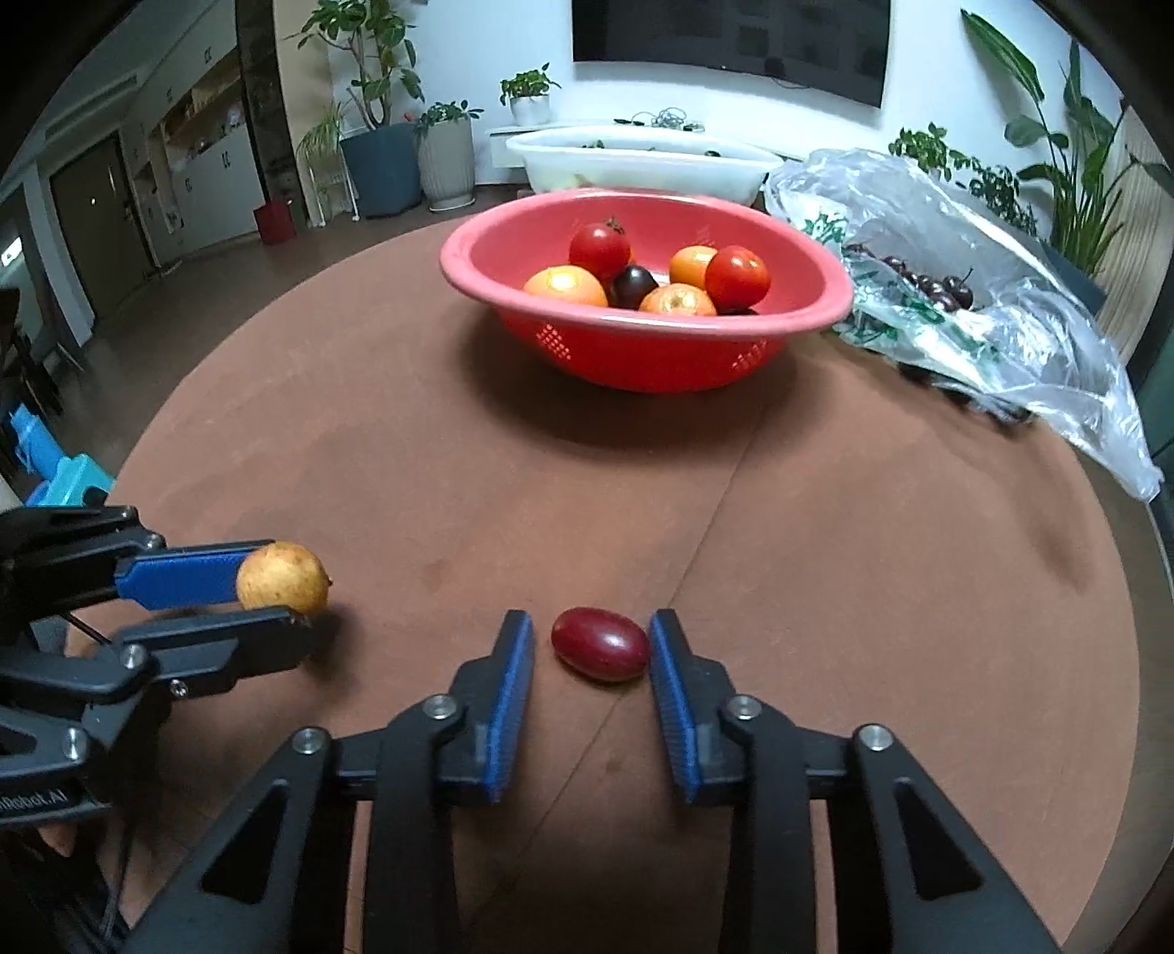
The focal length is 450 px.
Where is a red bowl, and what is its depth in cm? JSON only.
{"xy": [491, 256], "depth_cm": 19.9}
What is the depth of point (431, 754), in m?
0.066
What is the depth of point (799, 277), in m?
0.191
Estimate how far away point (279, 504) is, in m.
0.159
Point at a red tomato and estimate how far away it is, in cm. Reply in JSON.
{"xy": [735, 276], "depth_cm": 17.4}
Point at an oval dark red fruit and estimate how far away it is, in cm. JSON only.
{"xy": [601, 643], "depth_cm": 11.2}
